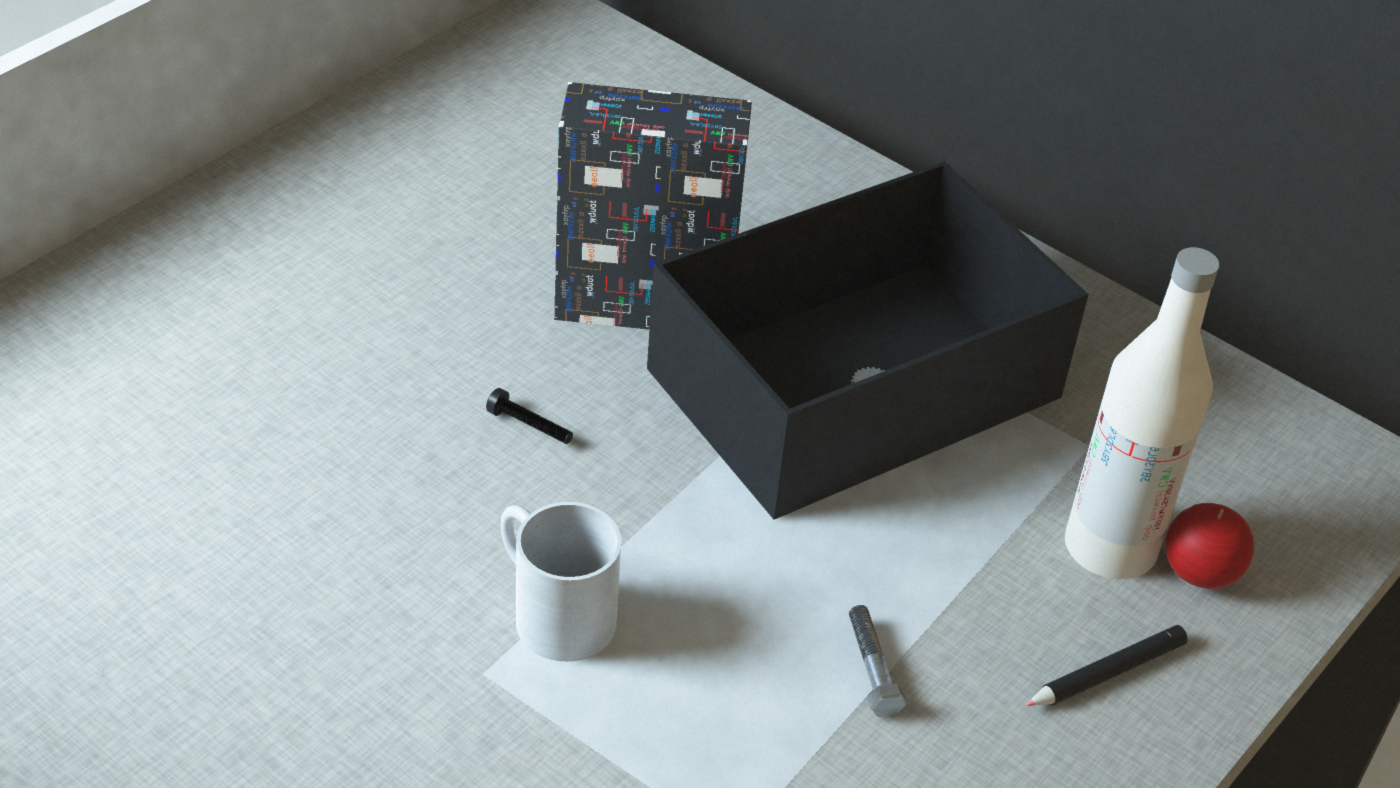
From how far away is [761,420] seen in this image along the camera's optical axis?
64.51 inches

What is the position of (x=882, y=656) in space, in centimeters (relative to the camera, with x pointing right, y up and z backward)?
(13.7, -19.7, -156.3)

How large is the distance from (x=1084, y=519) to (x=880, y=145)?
2.174ft

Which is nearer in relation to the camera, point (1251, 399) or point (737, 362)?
point (737, 362)

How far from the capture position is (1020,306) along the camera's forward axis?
180.4cm

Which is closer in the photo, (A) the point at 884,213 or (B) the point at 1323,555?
(B) the point at 1323,555

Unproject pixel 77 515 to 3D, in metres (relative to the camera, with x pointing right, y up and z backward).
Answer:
(-0.489, -0.095, -1.634)

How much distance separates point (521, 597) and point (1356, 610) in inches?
26.10

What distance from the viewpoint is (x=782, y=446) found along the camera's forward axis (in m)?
1.622

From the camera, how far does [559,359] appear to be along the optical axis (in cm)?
179.8

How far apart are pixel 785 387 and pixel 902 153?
1.558ft

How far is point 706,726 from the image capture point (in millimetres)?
1528

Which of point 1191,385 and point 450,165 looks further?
point 450,165

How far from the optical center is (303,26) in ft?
6.457

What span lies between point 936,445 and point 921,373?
0.340 ft

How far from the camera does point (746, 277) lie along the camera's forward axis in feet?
5.850

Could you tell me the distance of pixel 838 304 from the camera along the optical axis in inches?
73.57

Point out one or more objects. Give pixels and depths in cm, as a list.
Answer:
- mug (559, 602): 151.5 cm
- marker (1110, 666): 157.4 cm
